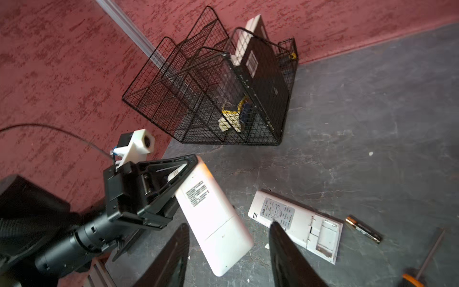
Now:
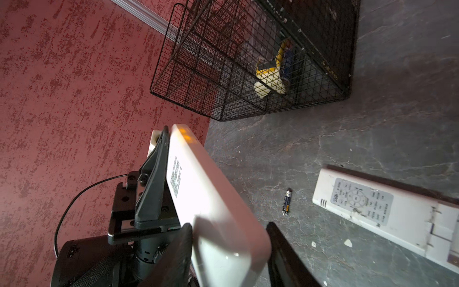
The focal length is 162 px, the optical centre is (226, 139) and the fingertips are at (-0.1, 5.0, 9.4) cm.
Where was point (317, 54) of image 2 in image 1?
[263, 112]
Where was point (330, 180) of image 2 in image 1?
[261, 199]
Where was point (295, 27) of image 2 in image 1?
[253, 92]
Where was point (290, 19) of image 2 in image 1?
[250, 87]
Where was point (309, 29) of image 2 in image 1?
[261, 95]
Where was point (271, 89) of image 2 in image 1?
[231, 126]
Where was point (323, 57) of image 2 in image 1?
[266, 115]
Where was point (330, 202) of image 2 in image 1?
[260, 215]
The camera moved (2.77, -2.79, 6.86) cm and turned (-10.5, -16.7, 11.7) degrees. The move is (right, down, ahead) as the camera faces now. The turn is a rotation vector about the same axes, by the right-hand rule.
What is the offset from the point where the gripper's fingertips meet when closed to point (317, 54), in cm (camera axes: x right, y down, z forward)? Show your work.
Match in image 1: (263, 112)
Lens distortion: small
With the camera's turn undone = (263, 112) rotated by (10.5, 16.7, -11.7) degrees = (310, 61)
Shift in x = 310 - 317 = -7 px, too small to triangulate
Depth ~ 21.3 cm
Right of the camera ~ 12.0 cm
Down from the camera ~ -10.5 cm
Offset = (right, down, depth) - fingertips = (12.0, -10.5, 21.3) - (-0.1, 5.0, 9.4) = (12.1, -15.5, 11.9) cm
Between the fingers? no
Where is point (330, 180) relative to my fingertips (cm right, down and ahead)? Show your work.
Match in image 1: (261, 199)
Lens distortion: small, but non-square pixels can throw off triangulation
Depth ~ 23.9 cm
Right of the camera ~ 15.4 cm
Down from the camera ~ 5.8 cm
Offset = (right, down, depth) - fingertips = (15.4, 5.8, 23.9) - (-0.1, 5.0, 9.4) = (15.5, 0.8, 14.5) cm
Between the fingers? no
